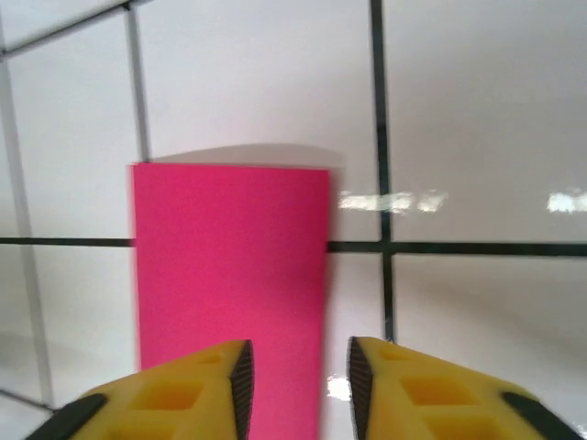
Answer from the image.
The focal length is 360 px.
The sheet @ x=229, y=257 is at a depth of 14.0 centimetres.
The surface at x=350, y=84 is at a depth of 11.2 centimetres.
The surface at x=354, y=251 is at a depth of 11.8 centimetres.
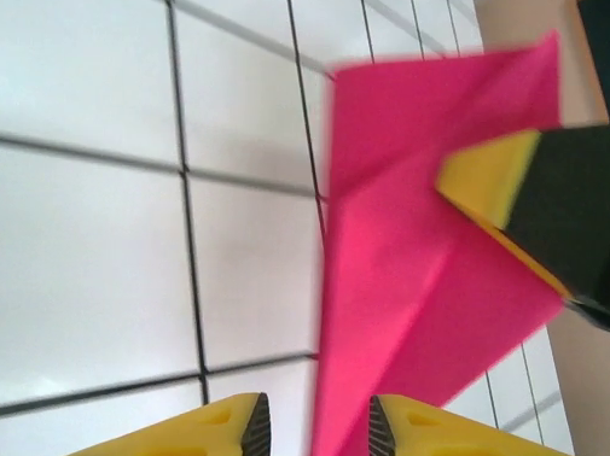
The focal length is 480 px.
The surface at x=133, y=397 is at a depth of 19.5 centimetres.
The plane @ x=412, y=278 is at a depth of 18.2 centimetres.
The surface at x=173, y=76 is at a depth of 25.3 centimetres.
